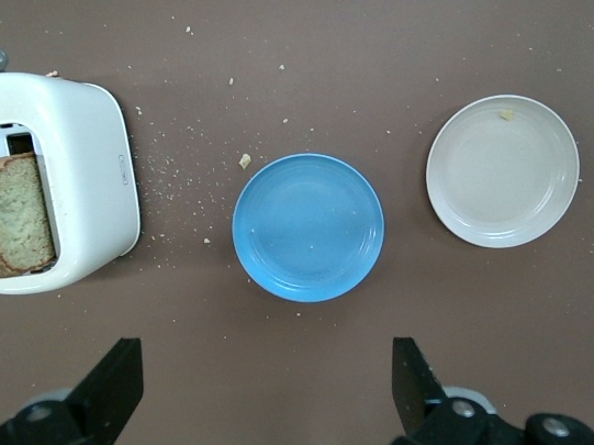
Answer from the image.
Q1. Is nudging the white toaster to the left in the camera frame the way to close the gap between it and the gripper?
A1. no

Q2. When the white toaster is dragged toward the photo's centre, which side of it trails, right or left?
A2. left

